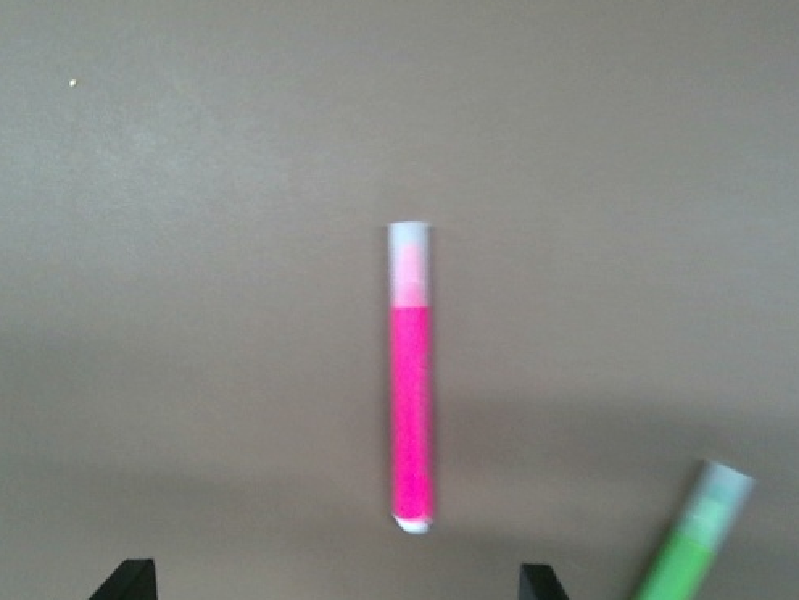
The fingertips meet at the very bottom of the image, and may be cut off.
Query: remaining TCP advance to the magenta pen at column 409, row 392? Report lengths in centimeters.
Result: Roughly 11 centimeters ahead of the tips.
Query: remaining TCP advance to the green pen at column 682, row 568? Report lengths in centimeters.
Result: Roughly 10 centimeters ahead of the tips.
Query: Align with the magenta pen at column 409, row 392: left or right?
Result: Right, that's it.
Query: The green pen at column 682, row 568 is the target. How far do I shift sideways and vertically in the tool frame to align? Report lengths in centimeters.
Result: It's 14 centimeters right and 4 centimeters down.
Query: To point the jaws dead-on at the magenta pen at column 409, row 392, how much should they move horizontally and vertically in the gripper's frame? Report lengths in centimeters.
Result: Go 2 centimeters right and 3 centimeters up.
